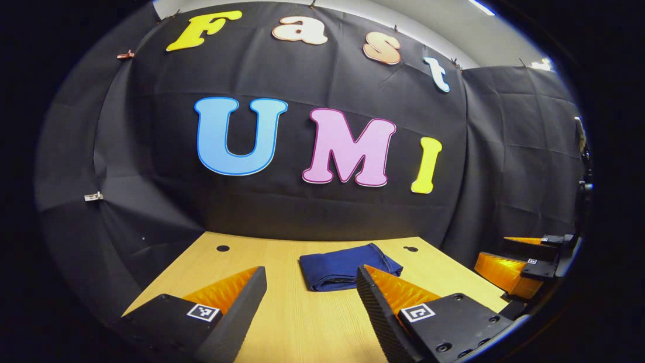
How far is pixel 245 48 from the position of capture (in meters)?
0.518

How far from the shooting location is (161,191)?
573 millimetres

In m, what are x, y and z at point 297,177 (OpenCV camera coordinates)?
(-0.095, -0.015, 0.699)

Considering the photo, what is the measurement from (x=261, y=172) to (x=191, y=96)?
0.459 metres

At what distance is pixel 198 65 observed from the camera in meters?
0.489

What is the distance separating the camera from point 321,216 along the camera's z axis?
76.4 cm

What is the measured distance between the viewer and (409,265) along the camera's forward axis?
0.659 meters

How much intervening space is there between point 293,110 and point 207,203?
0.535 meters

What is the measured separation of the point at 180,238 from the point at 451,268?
4.147ft

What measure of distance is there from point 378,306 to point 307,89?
2.388 ft

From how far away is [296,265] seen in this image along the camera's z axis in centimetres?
63.4

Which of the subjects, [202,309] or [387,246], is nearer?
[202,309]

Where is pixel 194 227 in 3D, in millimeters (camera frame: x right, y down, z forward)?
(-584, 238, 689)

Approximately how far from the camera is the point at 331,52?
1.988 ft

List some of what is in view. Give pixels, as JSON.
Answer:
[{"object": "wooden counter", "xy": [302, 332]}]

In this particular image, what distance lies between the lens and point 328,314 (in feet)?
1.286

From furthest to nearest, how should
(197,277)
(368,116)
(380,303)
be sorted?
(368,116), (197,277), (380,303)

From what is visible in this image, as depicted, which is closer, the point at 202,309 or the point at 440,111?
the point at 202,309
